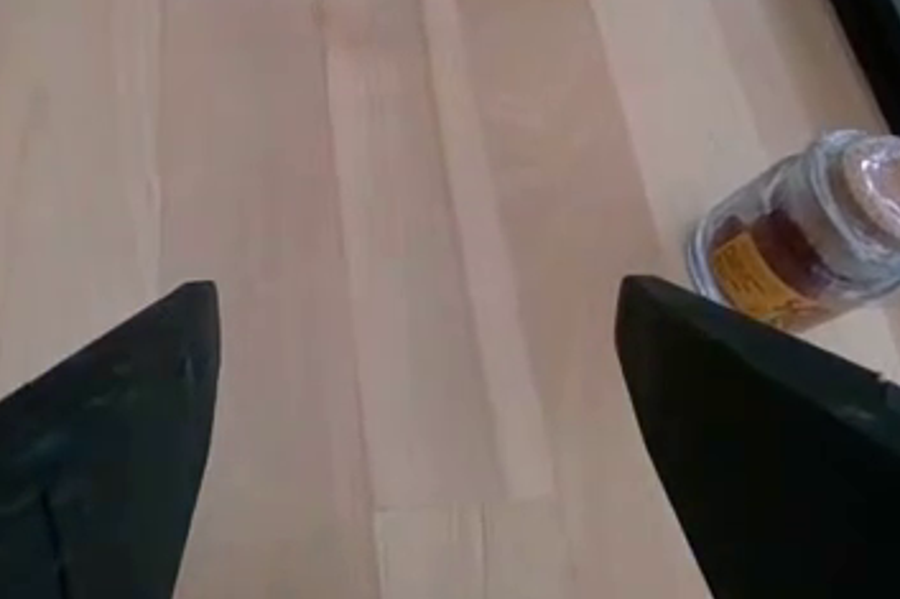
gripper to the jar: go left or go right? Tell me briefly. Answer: Going by the photo, right.
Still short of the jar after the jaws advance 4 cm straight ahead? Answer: yes
